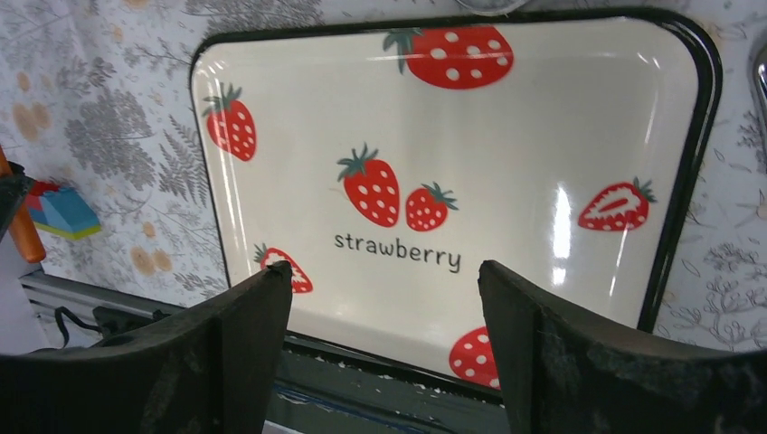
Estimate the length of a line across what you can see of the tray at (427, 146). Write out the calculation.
Real span ~ 37.0 cm
Edges: (218, 219), (690, 189)
Apparent span = sqrt((690 - 218)**2 + (219 - 189)**2) = 473 px
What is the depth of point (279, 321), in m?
0.134
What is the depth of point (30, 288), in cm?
64.9
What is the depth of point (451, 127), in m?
0.258
